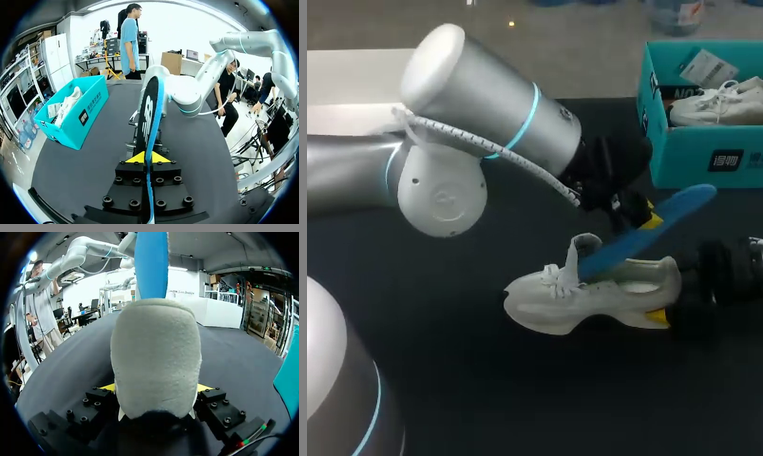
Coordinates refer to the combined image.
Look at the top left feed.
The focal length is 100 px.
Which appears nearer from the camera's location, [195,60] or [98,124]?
[98,124]

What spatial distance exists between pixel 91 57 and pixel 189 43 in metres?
2.854

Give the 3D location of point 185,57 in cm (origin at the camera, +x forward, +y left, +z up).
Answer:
(230.0, -102.3, 158.8)

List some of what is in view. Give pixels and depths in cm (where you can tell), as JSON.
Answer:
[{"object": "teal box", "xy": [88, 112], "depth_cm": 39.5}, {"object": "insole", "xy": [149, 121]}]

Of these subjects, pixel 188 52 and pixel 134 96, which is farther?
pixel 188 52

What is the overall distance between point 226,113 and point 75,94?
158.5cm

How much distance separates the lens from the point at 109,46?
79.01 inches

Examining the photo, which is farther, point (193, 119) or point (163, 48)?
point (163, 48)

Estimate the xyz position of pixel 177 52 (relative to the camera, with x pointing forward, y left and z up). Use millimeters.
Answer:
(2140, -749, 1619)

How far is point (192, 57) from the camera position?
88.39 inches

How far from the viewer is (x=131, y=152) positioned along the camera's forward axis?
0.957ft

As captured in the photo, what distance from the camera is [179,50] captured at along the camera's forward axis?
2308 millimetres

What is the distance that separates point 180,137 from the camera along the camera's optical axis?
405mm

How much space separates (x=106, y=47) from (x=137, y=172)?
2.805m

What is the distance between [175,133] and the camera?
16.55 inches

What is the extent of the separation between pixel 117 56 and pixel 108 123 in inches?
92.44

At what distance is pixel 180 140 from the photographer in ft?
1.299

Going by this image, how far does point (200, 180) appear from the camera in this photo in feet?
0.852
